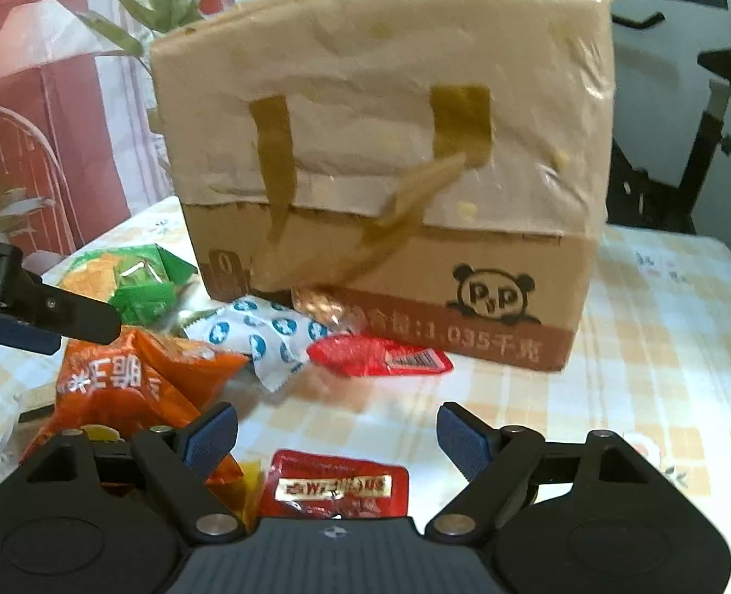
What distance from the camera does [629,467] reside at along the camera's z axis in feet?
0.22

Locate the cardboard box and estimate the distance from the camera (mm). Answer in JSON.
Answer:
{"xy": [394, 277], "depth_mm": 237}

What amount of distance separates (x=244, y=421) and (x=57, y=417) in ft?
0.34

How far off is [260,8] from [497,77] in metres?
0.13

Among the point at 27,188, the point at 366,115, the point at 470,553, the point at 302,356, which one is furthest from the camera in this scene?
the point at 27,188

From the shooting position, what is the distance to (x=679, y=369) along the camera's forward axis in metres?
0.21

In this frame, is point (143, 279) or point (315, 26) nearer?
point (315, 26)

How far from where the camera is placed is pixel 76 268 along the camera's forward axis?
0.822 feet

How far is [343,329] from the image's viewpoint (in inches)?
10.20

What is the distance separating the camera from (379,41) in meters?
0.16

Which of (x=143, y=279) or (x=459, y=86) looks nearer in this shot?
(x=459, y=86)

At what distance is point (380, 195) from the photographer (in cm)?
20.7

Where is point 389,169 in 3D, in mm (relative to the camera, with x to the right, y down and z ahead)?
(13, -64, 199)

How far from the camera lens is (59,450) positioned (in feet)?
0.21

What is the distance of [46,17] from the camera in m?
0.35

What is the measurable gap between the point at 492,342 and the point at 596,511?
180 mm

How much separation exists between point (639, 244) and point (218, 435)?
0.44 m

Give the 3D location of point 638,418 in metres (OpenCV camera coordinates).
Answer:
(0.157, 0.067, 0.185)
